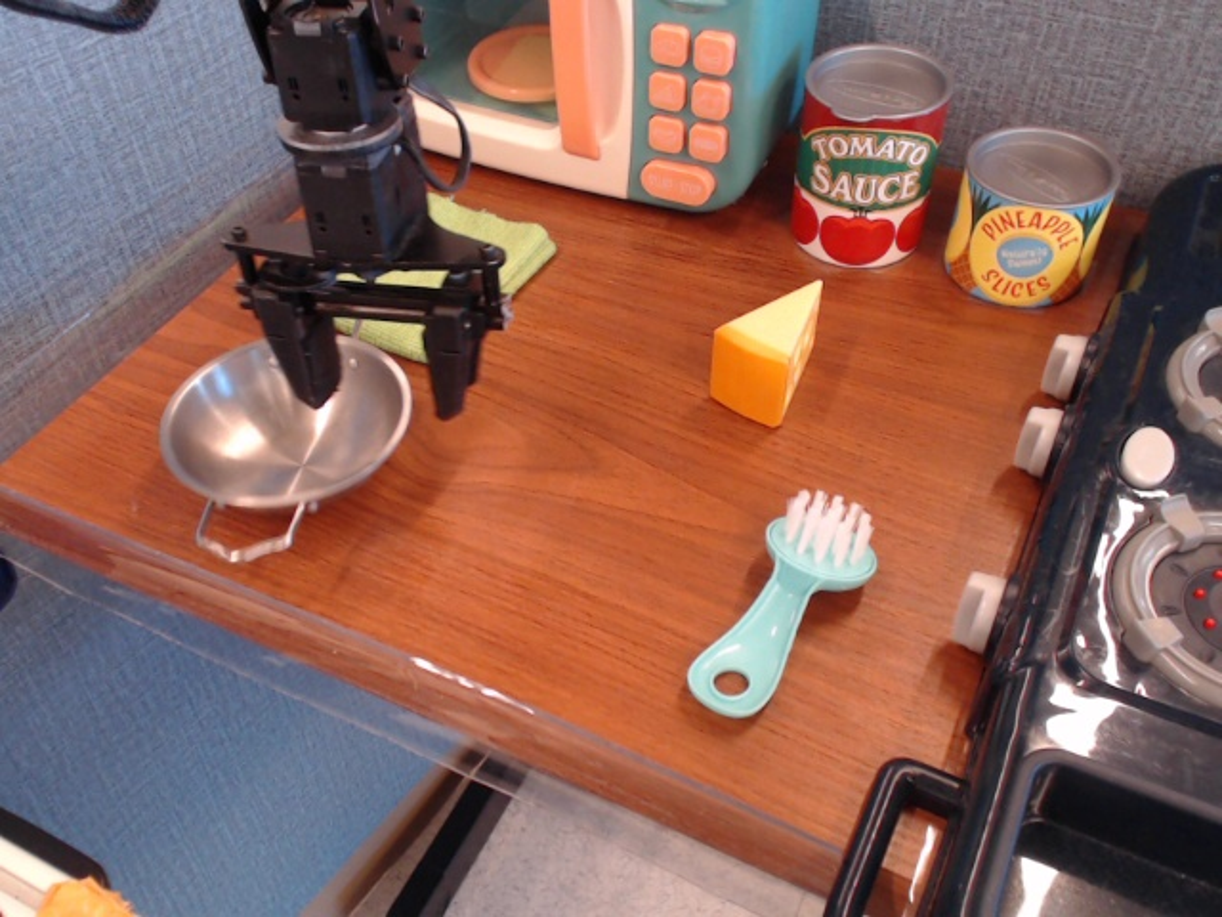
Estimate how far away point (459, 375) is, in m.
0.42
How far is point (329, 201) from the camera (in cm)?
38.6
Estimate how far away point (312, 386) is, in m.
0.44
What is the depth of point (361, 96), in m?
0.36
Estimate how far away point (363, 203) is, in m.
0.38
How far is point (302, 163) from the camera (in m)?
0.38
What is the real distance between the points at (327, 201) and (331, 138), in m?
0.03
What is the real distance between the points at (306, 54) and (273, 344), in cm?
11.1
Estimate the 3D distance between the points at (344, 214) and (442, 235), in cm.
3.7
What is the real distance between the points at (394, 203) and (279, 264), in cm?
5.4
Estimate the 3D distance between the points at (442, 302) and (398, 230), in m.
0.03
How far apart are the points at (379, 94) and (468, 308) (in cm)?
7.7
